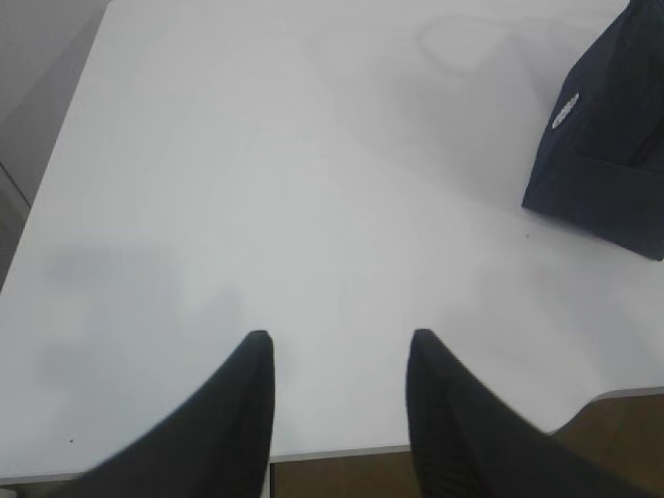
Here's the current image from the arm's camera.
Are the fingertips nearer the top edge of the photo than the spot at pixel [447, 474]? Yep.
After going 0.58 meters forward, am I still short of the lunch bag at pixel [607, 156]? Nope.
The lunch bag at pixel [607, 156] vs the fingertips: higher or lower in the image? Higher.
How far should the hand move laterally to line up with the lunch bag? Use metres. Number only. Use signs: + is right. +0.197
